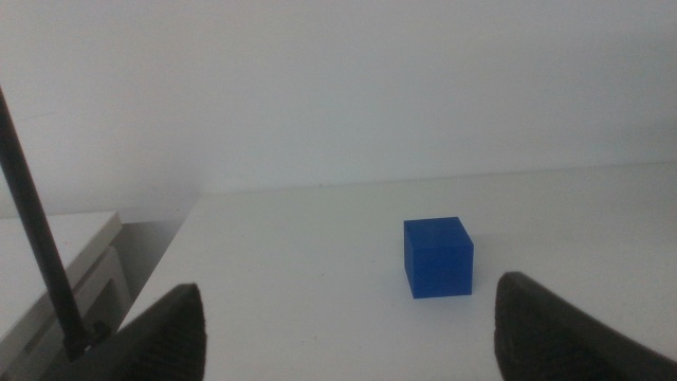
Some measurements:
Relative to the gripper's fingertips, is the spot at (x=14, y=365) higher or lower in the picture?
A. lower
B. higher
A
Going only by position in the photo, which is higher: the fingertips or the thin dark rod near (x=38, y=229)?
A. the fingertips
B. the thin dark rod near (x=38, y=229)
B
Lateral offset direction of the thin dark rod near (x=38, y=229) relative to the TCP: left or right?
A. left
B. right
A
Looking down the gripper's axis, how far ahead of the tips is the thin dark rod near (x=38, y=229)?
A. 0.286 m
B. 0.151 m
A
